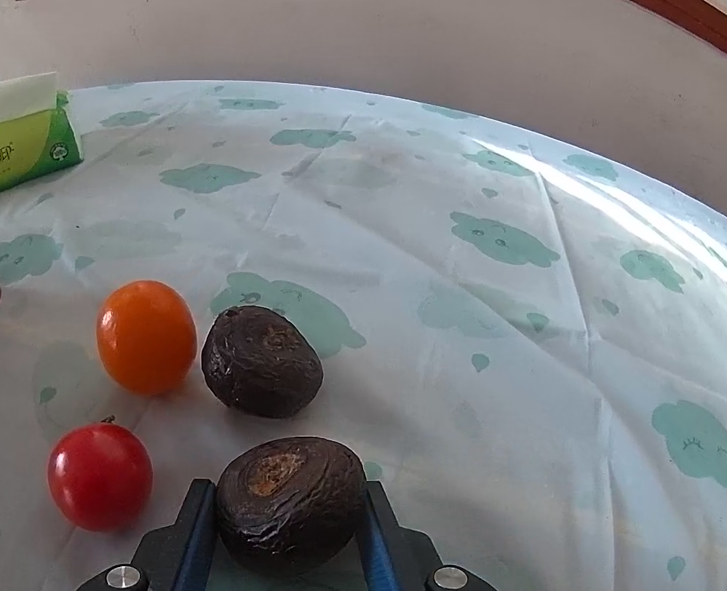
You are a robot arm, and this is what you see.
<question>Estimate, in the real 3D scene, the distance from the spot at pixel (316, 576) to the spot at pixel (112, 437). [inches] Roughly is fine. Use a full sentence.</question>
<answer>From the spot at pixel (316, 576) to the spot at pixel (112, 437) it is 3 in.</answer>
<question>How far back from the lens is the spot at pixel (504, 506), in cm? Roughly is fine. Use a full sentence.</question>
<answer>From the viewpoint of this photo, the spot at pixel (504, 506) is 13 cm away.</answer>
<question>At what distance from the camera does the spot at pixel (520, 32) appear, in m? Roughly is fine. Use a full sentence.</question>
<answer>The spot at pixel (520, 32) is at a depth of 0.55 m.</answer>
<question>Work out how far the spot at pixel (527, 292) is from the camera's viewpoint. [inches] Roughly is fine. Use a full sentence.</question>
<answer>The z-distance from the camera to the spot at pixel (527, 292) is 8 in.</answer>
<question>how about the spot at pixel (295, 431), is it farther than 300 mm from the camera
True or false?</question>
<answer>False</answer>
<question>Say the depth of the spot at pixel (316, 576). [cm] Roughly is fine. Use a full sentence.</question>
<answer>From the viewpoint of this photo, the spot at pixel (316, 576) is 10 cm away.</answer>
